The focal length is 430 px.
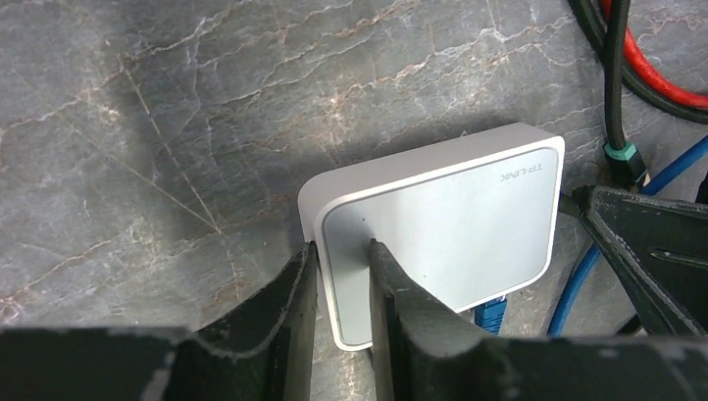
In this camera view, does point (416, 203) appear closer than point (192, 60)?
No

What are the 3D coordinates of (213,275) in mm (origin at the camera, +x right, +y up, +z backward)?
(-52, -28, -157)

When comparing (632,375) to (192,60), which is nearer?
(632,375)

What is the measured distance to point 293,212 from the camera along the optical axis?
159 millimetres

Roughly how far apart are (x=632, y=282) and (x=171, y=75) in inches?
8.19

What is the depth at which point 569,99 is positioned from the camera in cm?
18.6

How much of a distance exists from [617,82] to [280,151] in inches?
5.73

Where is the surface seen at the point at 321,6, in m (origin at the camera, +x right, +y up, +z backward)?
(-0.010, 0.061, -0.132)

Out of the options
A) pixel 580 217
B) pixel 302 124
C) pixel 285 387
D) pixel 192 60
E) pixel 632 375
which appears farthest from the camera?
pixel 580 217

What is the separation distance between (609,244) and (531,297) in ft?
0.191

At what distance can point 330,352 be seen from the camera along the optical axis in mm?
196

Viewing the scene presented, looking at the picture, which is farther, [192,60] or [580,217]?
[580,217]

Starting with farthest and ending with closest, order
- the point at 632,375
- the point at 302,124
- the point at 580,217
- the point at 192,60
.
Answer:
the point at 580,217, the point at 302,124, the point at 192,60, the point at 632,375

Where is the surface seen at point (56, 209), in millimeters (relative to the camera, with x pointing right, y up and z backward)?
(-91, -3, -128)

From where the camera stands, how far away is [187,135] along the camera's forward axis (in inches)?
5.25

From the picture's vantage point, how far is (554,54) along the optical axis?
0.566 feet

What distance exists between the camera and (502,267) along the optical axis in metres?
0.177

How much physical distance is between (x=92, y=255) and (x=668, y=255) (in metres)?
0.227

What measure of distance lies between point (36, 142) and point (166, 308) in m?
0.070

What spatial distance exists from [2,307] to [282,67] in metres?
0.119

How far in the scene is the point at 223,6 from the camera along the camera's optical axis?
0.122 meters

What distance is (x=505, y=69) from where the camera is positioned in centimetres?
16.7

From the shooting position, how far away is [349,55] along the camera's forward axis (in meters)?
0.142
